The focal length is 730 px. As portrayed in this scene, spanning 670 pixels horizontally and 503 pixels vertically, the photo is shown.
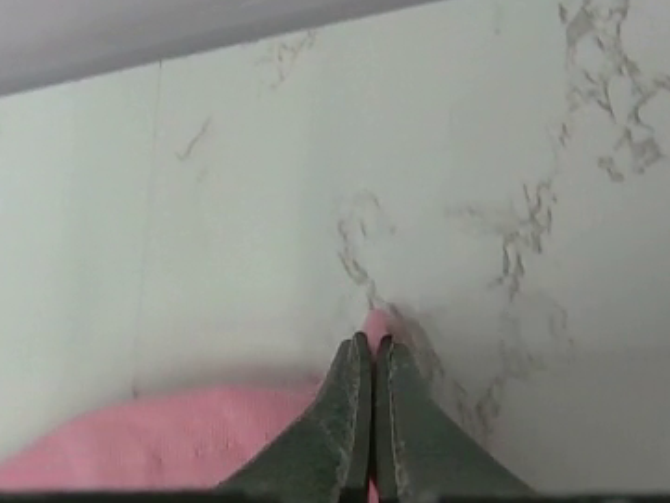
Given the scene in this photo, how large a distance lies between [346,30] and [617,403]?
10.8cm

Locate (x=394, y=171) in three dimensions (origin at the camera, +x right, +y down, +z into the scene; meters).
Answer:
(0.014, -0.018, 0.165)

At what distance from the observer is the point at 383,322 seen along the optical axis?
157mm

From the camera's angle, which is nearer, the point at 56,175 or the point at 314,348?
the point at 314,348

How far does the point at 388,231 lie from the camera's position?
0.162 meters

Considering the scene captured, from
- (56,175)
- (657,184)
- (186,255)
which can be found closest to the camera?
(657,184)

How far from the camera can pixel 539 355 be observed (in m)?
0.142

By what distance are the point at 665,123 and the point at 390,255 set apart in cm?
6.3

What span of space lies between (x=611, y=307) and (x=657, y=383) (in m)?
0.017

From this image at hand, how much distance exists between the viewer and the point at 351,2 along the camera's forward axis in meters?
0.182

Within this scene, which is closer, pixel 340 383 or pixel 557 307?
pixel 340 383

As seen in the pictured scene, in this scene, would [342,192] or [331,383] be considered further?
[342,192]

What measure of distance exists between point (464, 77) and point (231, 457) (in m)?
0.100

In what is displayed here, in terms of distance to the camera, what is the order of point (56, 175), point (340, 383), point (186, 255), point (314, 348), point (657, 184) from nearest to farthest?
point (340, 383) → point (657, 184) → point (314, 348) → point (186, 255) → point (56, 175)

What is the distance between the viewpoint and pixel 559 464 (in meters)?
0.135

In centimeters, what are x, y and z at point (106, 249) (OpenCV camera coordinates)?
(-6.1, 0.0, 19.8)

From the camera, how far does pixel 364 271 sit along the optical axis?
0.534 ft

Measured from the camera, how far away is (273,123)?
0.184m

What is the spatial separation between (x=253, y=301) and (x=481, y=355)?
2.24 inches

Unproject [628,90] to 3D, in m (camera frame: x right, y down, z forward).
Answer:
(0.061, -0.033, 0.146)

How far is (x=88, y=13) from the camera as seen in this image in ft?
0.660

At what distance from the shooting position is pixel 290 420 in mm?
158

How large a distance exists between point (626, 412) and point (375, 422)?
58 millimetres
